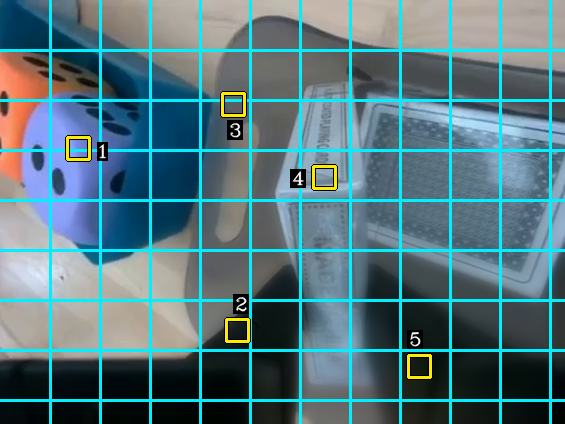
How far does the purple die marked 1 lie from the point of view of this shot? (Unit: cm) 22.3 cm.
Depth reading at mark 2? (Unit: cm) 6.6 cm.
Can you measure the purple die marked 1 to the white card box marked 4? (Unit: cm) 19.4 cm.
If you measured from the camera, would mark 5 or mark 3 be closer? Mark 5.
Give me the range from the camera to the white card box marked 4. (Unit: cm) 8.1 cm.
